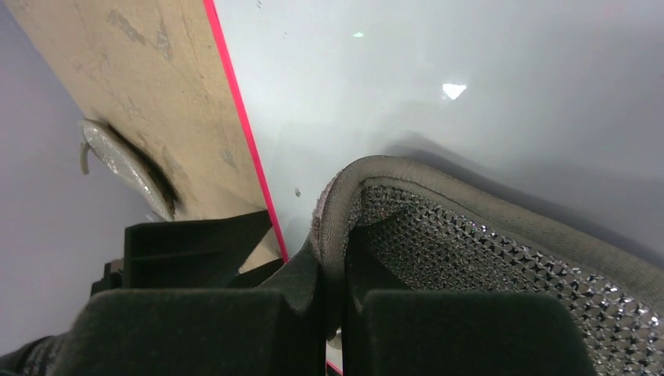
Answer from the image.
> Tell me which of the whiteboard near x=470, y=78 and point x=279, y=204 sits nearer to the lens.
The whiteboard near x=470, y=78.
> Give me the depth of point x=615, y=301. Report lengths in inches.
~3.3 inches.
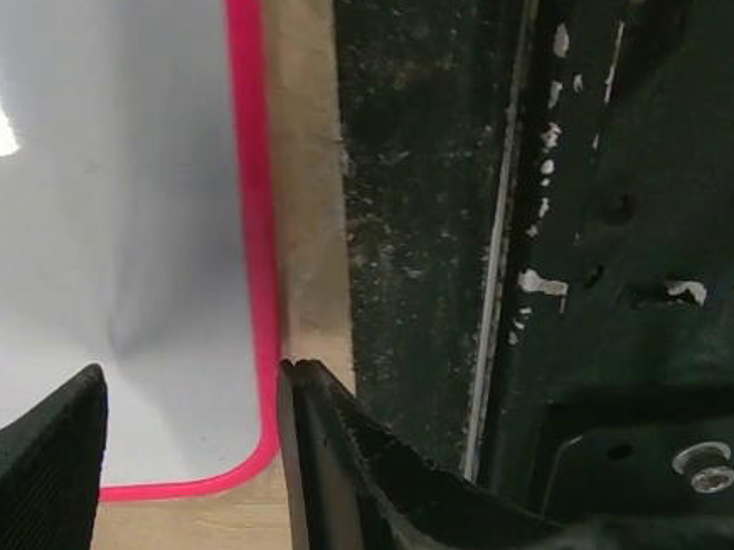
> Tell me which of the black base rail near x=615, y=179 and point x=285, y=59 sits nearer to the lens.
Point x=285, y=59.
> Give me the depth of point x=74, y=534. Report lengths in inches.
~4.1 inches.
